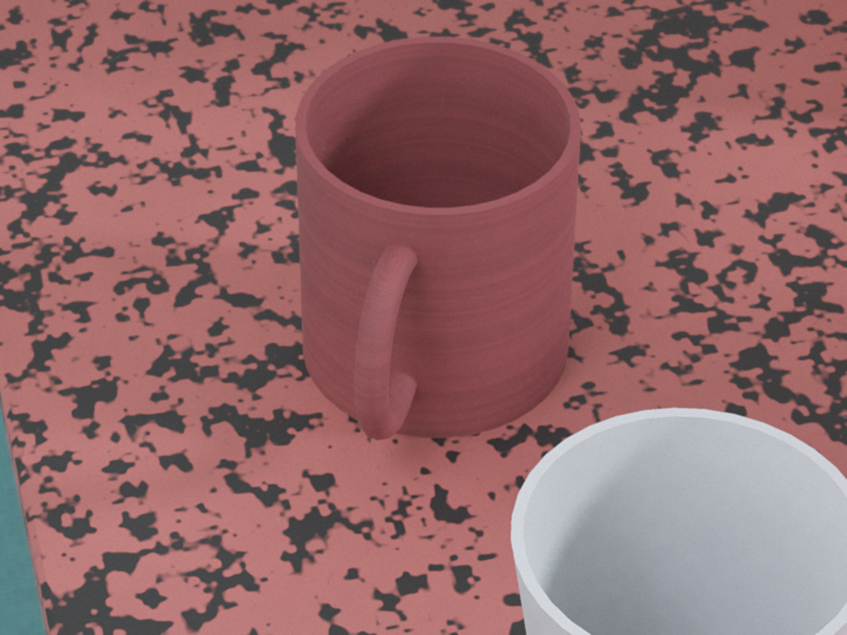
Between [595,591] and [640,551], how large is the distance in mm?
16

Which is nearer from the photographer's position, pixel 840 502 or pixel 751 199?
pixel 840 502

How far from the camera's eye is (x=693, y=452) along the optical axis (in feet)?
2.304

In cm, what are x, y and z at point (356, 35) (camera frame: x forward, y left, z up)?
(97.5, 2.4, 10.2)

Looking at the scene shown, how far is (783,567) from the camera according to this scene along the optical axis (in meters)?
0.707

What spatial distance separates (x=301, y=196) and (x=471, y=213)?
0.060 meters

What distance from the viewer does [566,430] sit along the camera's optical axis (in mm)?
828

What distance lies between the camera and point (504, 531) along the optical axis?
0.797 m

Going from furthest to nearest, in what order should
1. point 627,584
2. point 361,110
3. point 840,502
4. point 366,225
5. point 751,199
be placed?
point 751,199 → point 361,110 → point 366,225 → point 627,584 → point 840,502

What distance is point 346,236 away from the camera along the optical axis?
78.3cm

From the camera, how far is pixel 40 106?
0.944 metres

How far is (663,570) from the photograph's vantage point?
2.378 feet

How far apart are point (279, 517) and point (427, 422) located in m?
0.055

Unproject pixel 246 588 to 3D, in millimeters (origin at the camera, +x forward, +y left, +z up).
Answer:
(780, 51, -78)

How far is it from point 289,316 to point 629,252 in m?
0.115

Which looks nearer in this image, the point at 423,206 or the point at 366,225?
the point at 366,225

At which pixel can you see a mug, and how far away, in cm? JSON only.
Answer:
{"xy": [436, 265], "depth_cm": 77.8}

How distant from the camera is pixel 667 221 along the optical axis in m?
0.901
